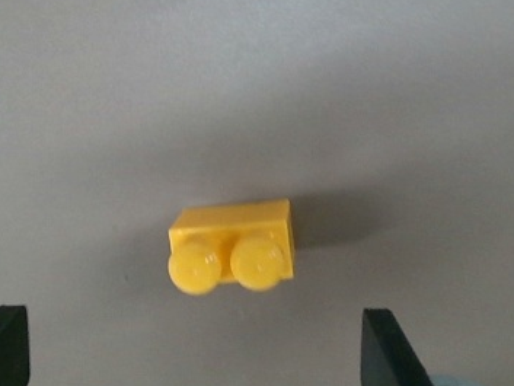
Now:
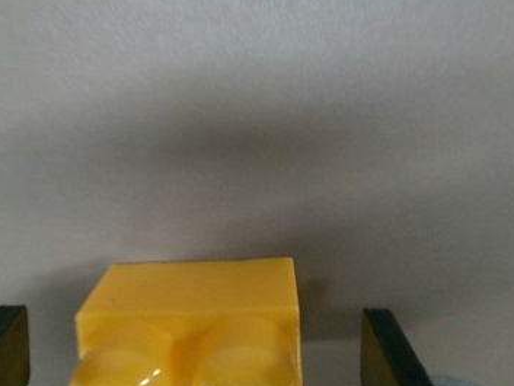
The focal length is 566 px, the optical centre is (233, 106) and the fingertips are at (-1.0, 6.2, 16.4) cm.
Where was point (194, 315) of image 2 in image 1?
[231, 228]
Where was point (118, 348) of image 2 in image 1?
[191, 245]
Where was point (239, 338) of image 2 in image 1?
[254, 237]
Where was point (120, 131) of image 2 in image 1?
[184, 131]
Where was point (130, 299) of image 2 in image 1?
[196, 221]
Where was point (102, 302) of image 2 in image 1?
[182, 223]
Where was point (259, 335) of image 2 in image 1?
[265, 236]
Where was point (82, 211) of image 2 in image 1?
[165, 178]
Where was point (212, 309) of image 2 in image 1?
[240, 225]
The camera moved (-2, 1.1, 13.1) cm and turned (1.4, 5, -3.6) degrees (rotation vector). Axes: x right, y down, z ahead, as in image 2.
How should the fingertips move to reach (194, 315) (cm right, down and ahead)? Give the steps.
In image 1: (231, 228)
Lens distortion: small
With the camera's turn undone = (231, 228) rotated by (-1.4, -5, 3.6) degrees = (173, 241)
Parallax in y = 241 - 315 = -74 px
Pixels from centre = 241 - 106 = 135 px
Depth = (focal length · move down - pixels from centre · move ahead) / parallax = (566 · 1.1 - 135 · 13.1) / (-74) = (622.6 - 1768.5) / (-74) = -1145.9 / (-74) = 15.5 cm
Right of the camera = (x - centre x) · depth / focal length = (194 - 233) · 15.5 / 566 = -1.1 cm
Down from the camera = (y - centre y) · depth / focal length = (315 - 106) · 15.5 / 566 = 5.7 cm
Offset = (right, down, depth) - fingertips = (-1.1, 5.7, 15.5) - (-1.0, 6.2, 16.4) = (-0.1, -0.5, -0.9) cm
Between the fingers? yes
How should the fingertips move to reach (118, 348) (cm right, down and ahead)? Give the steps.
In image 1: (191, 245)
Lens distortion: small
With the camera's turn undone = (191, 245) rotated by (-1.4, -5, 3.6) degrees = (131, 257)
Parallax in y = 257 - 348 = -91 px
Pixels from centre = 257 - 106 = 151 px
Depth = (focal length · move down - pixels from centre · move ahead) / parallax = (566 · 1.1 - 151 · 13.1) / (-91) = (622.6 - 1978.1) / (-91) = -1355.5 / (-91) = 14.9 cm
Right of the camera = (x - centre x) · depth / focal length = (118 - 233) · 14.9 / 566 = -3.0 cm
Down from the camera = (y - centre y) · depth / focal length = (348 - 106) · 14.9 / 566 = 6.4 cm
Offset = (right, down, depth) - fingertips = (-3.0, 6.4, 14.9) - (-1.0, 6.2, 16.4) = (-2.0, 0.2, -1.5) cm
Between the fingers? maybe
